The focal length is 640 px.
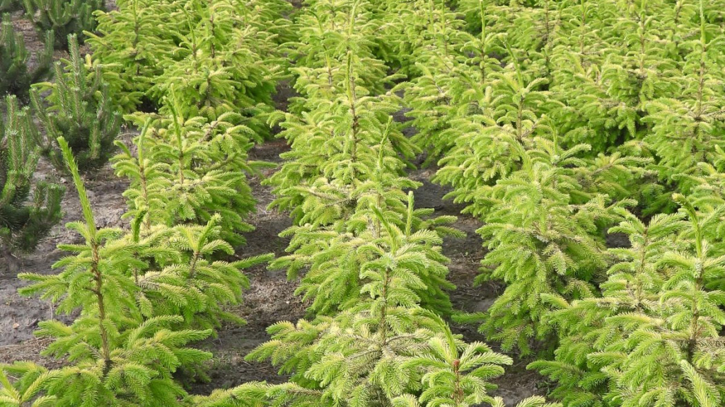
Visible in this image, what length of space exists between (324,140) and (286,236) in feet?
5.67

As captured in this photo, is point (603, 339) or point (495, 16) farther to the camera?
point (495, 16)

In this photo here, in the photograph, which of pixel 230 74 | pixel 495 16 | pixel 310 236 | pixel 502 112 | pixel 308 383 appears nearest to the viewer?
pixel 308 383

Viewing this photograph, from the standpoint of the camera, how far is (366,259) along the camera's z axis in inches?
194

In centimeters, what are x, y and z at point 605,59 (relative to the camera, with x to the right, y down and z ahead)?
(306, -182, 805)

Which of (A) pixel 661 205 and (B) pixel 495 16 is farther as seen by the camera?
(B) pixel 495 16

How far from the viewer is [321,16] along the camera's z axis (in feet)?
32.5

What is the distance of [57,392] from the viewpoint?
365cm

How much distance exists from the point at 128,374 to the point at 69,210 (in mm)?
4451

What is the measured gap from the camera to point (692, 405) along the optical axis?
3799 mm

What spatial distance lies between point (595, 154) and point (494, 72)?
1.89 m

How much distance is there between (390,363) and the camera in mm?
3760

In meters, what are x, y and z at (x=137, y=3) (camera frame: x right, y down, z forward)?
(-3.45, -3.07, 9.80)

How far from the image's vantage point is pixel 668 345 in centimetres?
376

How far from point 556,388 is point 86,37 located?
412 inches

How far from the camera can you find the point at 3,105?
9.50 meters

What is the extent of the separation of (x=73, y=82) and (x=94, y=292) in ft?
17.0

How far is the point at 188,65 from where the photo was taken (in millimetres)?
8008

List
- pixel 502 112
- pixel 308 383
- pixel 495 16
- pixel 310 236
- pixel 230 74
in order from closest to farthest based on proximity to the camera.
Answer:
pixel 308 383, pixel 310 236, pixel 502 112, pixel 230 74, pixel 495 16

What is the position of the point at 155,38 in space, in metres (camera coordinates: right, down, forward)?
(-3.11, -2.48, 9.59)

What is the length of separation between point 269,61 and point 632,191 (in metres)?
5.31

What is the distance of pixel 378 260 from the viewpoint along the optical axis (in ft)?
13.3
